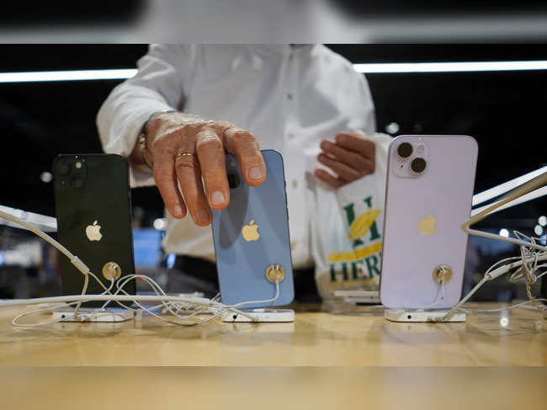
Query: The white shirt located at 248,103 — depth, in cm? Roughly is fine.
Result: 96 centimetres
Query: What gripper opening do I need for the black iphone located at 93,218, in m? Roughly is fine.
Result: 0.07 metres
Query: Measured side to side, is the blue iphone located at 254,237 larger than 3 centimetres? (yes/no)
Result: yes
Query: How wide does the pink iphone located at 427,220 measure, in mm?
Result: 73 millimetres
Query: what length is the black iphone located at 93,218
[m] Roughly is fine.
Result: 0.14 metres
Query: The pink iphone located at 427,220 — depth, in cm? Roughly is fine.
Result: 61 centimetres
